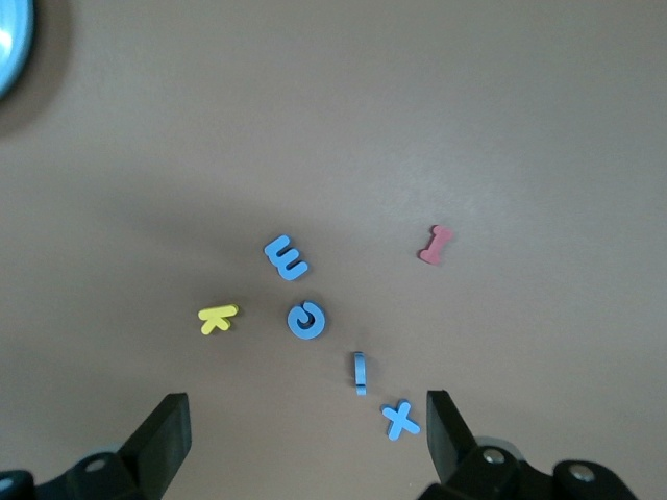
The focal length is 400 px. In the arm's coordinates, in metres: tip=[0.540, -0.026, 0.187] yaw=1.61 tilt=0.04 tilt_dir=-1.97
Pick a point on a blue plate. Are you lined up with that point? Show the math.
Blue plate: pixel (17, 51)
Spot straight below the gripper: (329, 298)
Gap right in the picture ≈ -0.247 m
Gap up in the picture ≈ 0.208 m
Picture right, in the arm's axes = (cos(yaw), sin(yaw)) = (cos(1.61), sin(1.61)) = (-0.039, 0.999)
Picture up, in the arm's axes = (-sin(yaw), cos(yaw)) = (-0.999, -0.039)
Move = gap right * picture right + gap up * picture up = -0.247 * (-0.039, 0.999) + 0.208 * (-0.999, -0.039) = (-0.198, -0.255) m
New position = tip + move = (0.540, -0.026) + (-0.198, -0.255) = (0.342, -0.281) m
Distance to move = sqrt((-0.198)^2 + (-0.255)^2) = 0.323 m
Lined up (within 0.02 m)? 0.323 >= 0.02, so no
